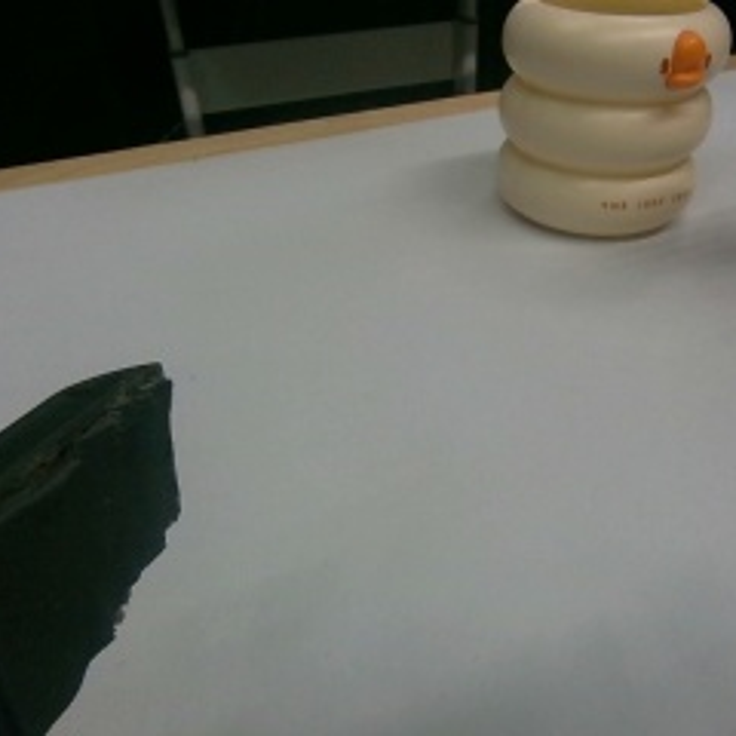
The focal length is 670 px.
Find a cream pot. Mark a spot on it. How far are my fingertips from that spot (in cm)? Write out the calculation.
Where the fingertips would meet: at (495, 413), depth ≈ 11.4 cm
Cream pot: at (602, 115), depth ≈ 29.1 cm
Forward = object depth - fingertip depth = 29.1 - 11.4 = 17.7 cm
Right of the fingertips ≈ 6.2 cm
Down from the fingertips ≈ -11.9 cm
Total distance = √(forward² + right² + down²) = √(17.7² + 6.2² + (-11.9)²) = 22.2 cm
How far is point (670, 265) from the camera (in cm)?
31.1
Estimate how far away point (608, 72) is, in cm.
27.8
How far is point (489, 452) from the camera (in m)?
0.22
